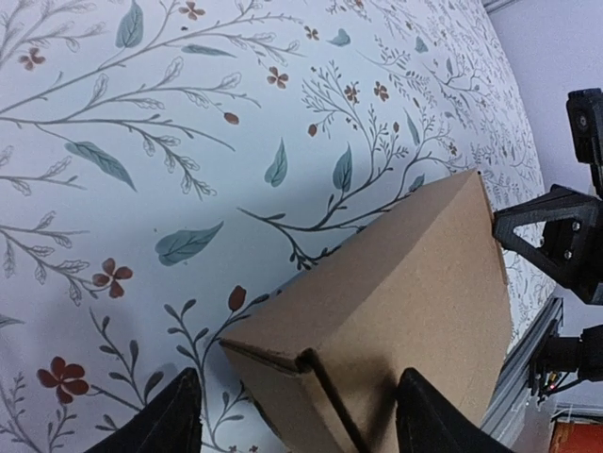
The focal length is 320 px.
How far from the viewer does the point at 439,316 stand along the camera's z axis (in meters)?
0.120

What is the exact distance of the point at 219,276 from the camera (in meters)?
0.134

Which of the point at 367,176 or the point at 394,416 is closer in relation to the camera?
the point at 394,416

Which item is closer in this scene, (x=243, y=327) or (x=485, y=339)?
(x=243, y=327)

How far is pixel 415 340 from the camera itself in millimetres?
105

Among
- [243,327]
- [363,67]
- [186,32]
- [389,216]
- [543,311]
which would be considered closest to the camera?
[243,327]

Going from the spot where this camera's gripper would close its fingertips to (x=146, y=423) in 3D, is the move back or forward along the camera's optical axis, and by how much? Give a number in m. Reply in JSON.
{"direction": "back", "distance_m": 0.033}

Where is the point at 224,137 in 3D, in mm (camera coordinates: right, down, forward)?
(-35, -40, 145)

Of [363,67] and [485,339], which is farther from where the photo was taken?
[363,67]

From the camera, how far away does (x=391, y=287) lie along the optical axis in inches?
3.93

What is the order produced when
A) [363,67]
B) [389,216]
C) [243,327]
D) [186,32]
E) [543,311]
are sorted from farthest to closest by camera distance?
[543,311] → [363,67] → [389,216] → [186,32] → [243,327]

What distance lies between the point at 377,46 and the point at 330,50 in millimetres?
62

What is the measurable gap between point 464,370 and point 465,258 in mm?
57

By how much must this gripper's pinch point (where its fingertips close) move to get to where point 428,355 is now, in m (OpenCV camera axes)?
(0.049, -0.001, 0.017)

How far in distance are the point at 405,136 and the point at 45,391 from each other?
0.265 m

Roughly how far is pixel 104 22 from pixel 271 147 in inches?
4.27

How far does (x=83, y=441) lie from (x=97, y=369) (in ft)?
0.109

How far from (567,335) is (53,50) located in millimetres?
933

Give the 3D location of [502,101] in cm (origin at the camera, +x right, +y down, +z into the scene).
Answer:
(33.9, -19.9, 43.5)

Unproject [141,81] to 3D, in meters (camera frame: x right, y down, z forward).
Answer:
(-0.071, -0.063, 0.124)

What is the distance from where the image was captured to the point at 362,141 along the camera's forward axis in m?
0.200

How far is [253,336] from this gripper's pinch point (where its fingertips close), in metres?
0.022

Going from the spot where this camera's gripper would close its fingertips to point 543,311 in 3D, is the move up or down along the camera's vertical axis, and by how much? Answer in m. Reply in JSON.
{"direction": "down", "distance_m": 0.105}

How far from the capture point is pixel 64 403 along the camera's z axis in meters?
0.087

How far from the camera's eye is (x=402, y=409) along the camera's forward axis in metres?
0.086

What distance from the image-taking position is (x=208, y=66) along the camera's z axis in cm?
14.5

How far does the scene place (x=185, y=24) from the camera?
0.139 m
